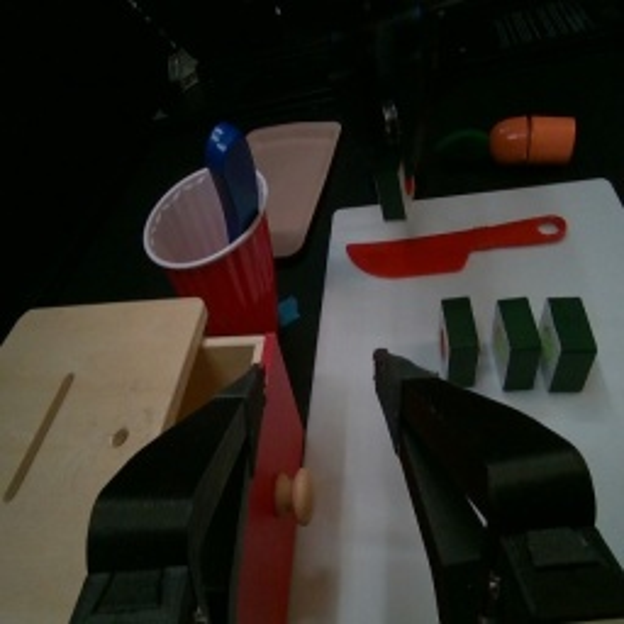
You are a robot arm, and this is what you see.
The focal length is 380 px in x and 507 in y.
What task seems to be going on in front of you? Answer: It looks like a pretend cooking task, with toy food being cut up on a board.
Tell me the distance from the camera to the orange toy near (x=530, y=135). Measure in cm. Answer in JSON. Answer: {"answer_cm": 35.9}
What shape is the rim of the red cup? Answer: Round
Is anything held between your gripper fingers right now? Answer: No, the space between my gripper fingers is empty.
